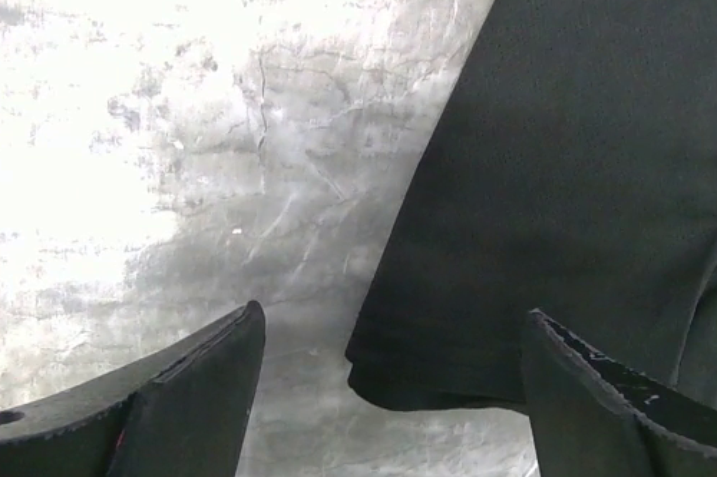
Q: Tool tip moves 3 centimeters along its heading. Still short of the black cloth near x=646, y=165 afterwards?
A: Yes
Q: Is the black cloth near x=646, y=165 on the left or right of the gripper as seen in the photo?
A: Right
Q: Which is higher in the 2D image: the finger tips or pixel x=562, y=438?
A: The finger tips
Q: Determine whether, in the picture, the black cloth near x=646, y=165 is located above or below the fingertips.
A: Above
